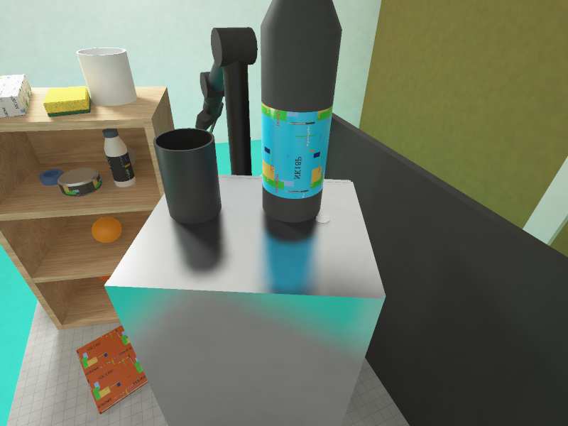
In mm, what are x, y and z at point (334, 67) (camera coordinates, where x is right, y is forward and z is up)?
(54, 338, 158)

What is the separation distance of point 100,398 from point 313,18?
35.40 inches

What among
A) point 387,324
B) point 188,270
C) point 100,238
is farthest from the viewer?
point 100,238

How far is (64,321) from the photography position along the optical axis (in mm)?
899

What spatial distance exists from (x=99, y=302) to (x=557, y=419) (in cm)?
107.2

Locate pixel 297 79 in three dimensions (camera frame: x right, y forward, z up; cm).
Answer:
(1.4, 32.6, 14.0)

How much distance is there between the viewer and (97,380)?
776mm

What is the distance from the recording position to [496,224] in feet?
1.406

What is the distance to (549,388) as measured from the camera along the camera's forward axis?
1.339 ft

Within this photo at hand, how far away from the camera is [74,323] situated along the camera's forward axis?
0.894m

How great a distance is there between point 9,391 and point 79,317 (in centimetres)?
114.4

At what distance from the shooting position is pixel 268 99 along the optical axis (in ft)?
1.165

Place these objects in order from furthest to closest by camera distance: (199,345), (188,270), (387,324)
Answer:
(387,324)
(199,345)
(188,270)

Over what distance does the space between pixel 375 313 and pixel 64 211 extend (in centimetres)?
68.2

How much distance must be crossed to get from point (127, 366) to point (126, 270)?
603mm

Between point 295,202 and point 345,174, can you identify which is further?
point 345,174

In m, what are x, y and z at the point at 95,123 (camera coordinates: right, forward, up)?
(-0.355, 0.587, 0.169)

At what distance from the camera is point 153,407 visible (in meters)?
0.738

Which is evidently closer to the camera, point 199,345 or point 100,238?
point 199,345

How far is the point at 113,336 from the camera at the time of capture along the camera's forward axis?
2.859ft

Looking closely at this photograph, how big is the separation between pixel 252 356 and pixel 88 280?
858 millimetres

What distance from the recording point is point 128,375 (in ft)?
2.586
